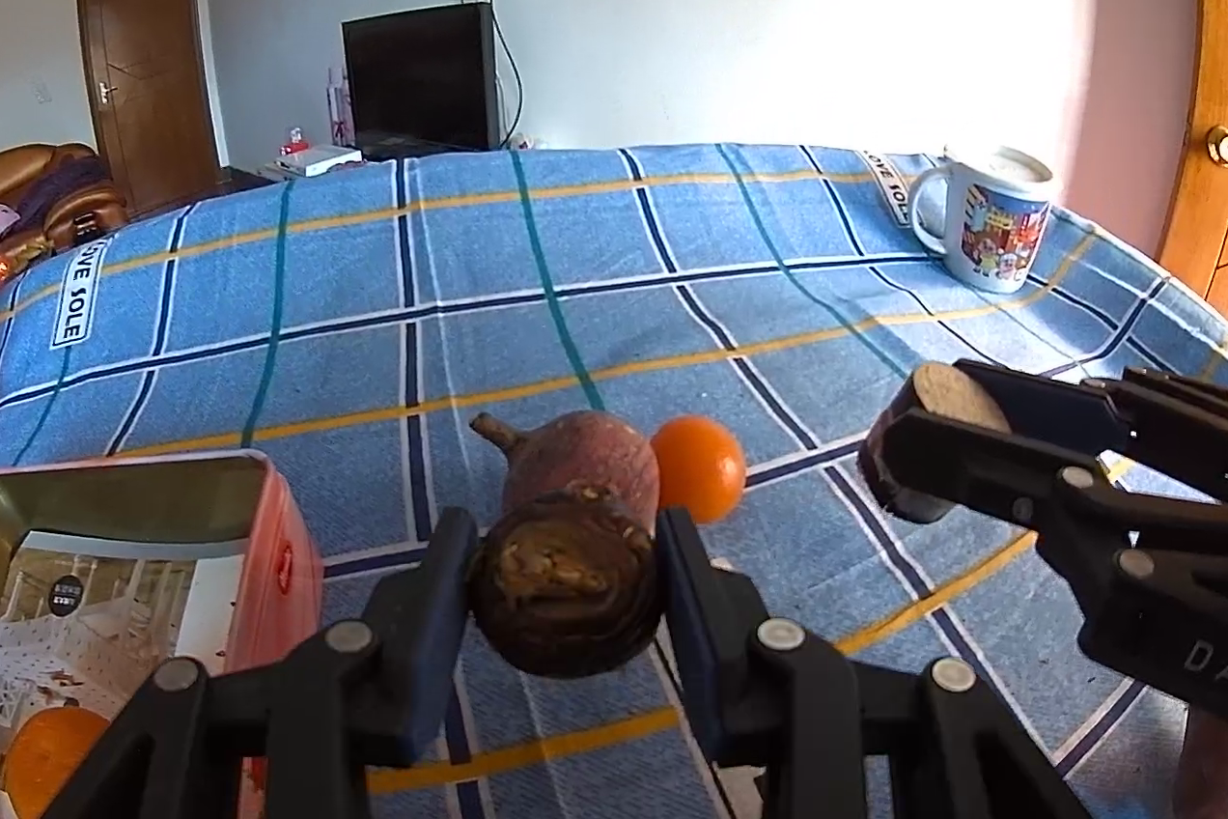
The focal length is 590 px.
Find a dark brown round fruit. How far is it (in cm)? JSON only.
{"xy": [562, 579], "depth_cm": 9.7}
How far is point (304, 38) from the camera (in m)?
2.249
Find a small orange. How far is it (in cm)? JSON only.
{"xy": [702, 462], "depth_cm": 18.6}
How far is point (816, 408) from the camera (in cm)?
24.7
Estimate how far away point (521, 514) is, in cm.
10.8
